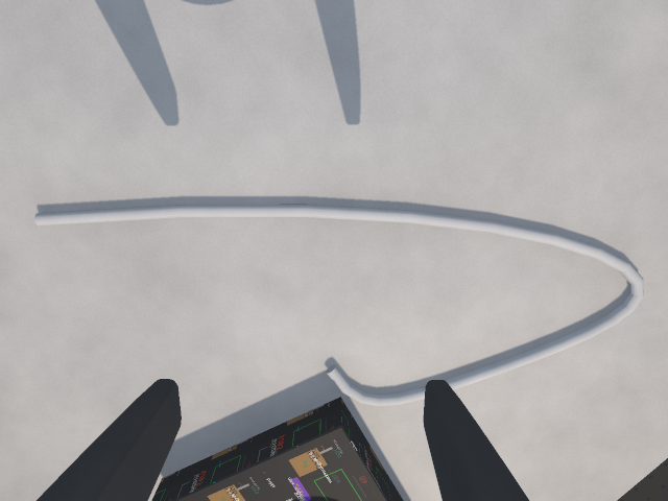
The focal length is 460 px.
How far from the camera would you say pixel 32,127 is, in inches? About 8.7in
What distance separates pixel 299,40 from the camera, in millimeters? About 210mm
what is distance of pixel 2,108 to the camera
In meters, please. About 0.218m
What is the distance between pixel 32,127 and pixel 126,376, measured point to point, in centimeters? About 13.8cm
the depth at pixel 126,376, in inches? About 10.2in
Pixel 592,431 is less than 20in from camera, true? Yep
